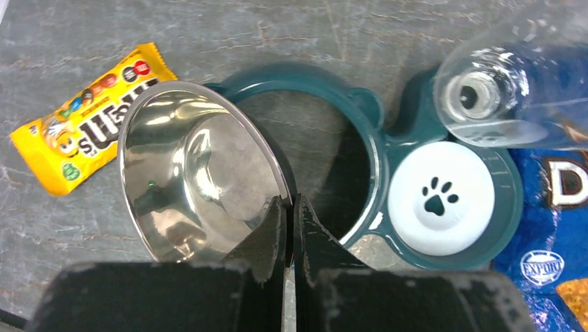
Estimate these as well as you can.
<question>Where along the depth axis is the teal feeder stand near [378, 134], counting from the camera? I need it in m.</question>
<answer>The depth is 0.205 meters.</answer>
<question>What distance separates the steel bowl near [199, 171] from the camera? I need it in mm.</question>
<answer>Looks like 181 millimeters.</answer>
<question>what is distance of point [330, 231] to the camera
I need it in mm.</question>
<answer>I'd say 274 millimeters.</answer>
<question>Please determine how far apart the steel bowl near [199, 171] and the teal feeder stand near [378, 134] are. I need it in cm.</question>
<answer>Straight line: 11.2 centimeters.</answer>
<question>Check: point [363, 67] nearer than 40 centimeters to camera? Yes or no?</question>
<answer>Yes</answer>
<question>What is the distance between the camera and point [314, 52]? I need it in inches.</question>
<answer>10.6 inches or so.</answer>
